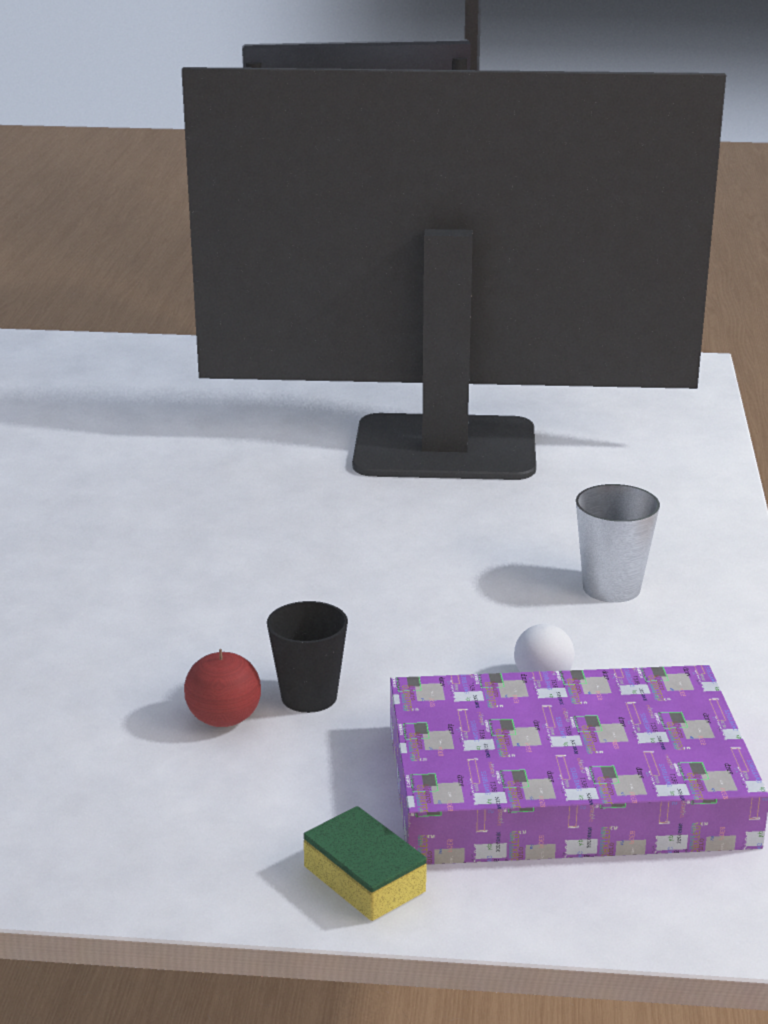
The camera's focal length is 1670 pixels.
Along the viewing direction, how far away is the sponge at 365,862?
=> about 1.29 meters
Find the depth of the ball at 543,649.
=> about 1.54 meters
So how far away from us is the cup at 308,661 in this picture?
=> about 1.50 meters
